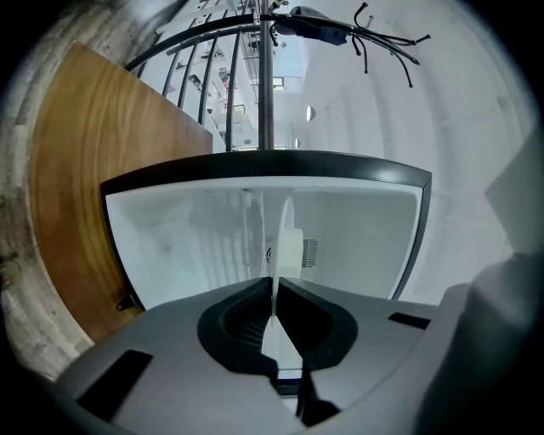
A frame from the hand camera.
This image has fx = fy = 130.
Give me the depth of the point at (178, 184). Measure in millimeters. 127 mm.
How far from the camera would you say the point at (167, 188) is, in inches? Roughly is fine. 5 in.
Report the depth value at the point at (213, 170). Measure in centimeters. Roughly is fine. 11 cm.
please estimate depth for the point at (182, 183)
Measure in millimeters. 126 mm.
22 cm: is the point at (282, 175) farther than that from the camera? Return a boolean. False
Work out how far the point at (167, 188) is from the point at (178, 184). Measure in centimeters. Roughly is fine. 2 cm.
